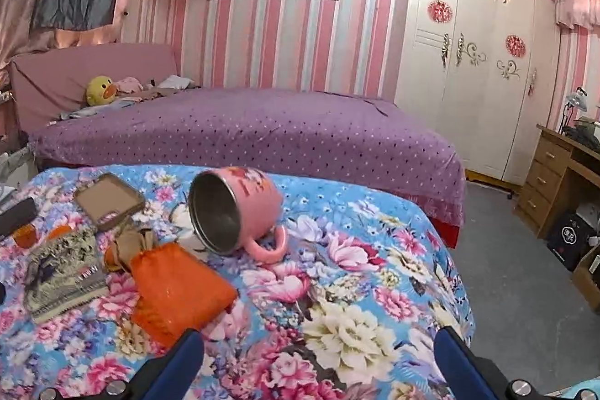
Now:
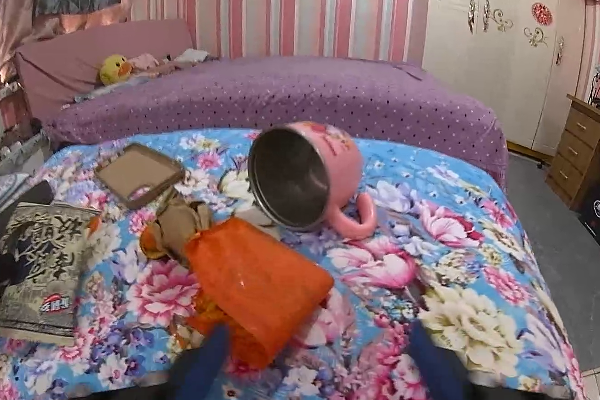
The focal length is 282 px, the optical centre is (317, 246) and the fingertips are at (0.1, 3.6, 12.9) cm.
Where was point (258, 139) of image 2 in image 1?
[193, 182]
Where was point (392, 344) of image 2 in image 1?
[275, 344]
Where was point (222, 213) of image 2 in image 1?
[167, 238]
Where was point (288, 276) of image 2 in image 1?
[204, 288]
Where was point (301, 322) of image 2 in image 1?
[208, 322]
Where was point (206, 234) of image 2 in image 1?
[148, 254]
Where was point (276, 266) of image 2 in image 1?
[196, 281]
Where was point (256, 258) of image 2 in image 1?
[183, 274]
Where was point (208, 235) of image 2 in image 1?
[149, 255]
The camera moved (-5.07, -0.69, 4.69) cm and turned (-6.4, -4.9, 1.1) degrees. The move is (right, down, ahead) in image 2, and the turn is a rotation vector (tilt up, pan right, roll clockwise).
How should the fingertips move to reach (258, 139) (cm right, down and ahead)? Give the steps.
Match in image 1: (193, 182)
Lens distortion: too large to triangulate
Depth by eye ≈ 19.3 cm
Right of the camera ≈ -4.3 cm
Down from the camera ≈ -7.8 cm
From the fingertips = (right, down, depth) - fingertips = (-4.3, -7.8, 19.3) - (0.1, 3.6, 12.9) = (-4.4, -11.4, 6.4) cm
Between the fingers? no
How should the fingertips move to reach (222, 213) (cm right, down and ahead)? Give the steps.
Match in image 1: (167, 238)
Lens distortion: too large to triangulate
Depth by eye ≈ 21.4 cm
Right of the camera ≈ -7.5 cm
Down from the camera ≈ -2.6 cm
From the fingertips = (right, down, depth) - fingertips = (-7.5, -2.6, 21.4) - (0.1, 3.6, 12.9) = (-7.6, -6.2, 8.5) cm
Between the fingers? no
